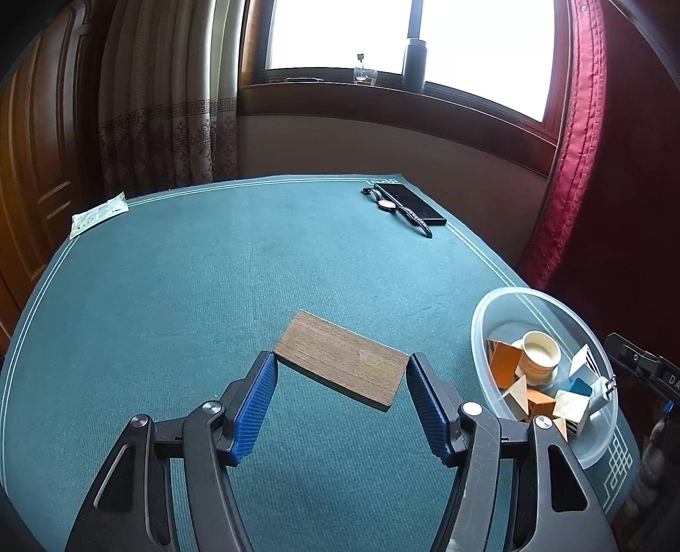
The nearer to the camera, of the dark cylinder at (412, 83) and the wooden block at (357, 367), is the wooden block.
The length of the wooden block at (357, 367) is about 0.058 meters.
